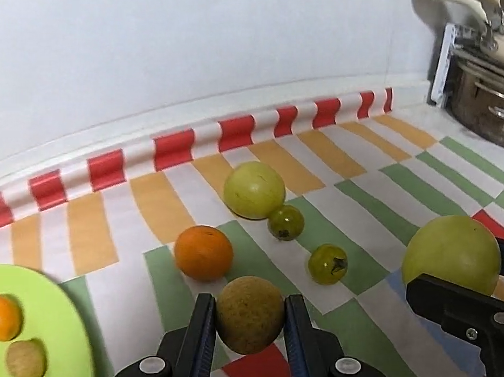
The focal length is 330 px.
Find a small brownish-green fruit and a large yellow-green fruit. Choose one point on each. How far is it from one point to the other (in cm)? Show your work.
Small brownish-green fruit: pixel (248, 302), depth ≈ 10.8 cm
Large yellow-green fruit: pixel (452, 249), depth ≈ 12.2 cm
Difference in the image plane ≈ 8.8 cm
Depth difference = 12.2 − 10.8 = 1.4 cm
Straight-line distance = √(difference in the image plane² + depth difference²) = √(8.8² + 1.4²) = 8.9 cm
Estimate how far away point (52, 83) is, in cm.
25.4
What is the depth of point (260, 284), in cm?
11.6
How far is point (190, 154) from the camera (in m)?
0.359
